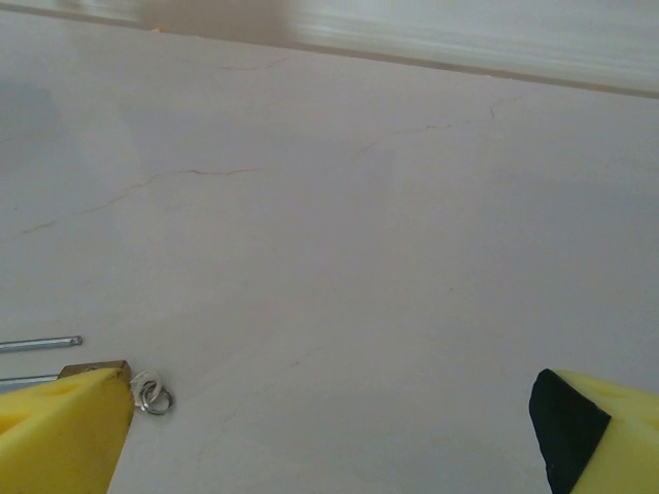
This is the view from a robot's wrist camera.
what depth is the surface at (501, 387) at
(in mm) Number only. Answer: 182
So is the surface at (520, 240) further from the camera than 520 mm, would you say? Answer: no
How far does the camera sit from the surface at (181, 79)? (in mm) Number only. Answer: 382
Between the surface at (117, 318) and the surface at (520, 240), how far is it? (in mm) Number only. Answer: 231
depth of the surface at (137, 135) relative to the surface at (614, 270), how much more
(in mm) Number only. Answer: 84
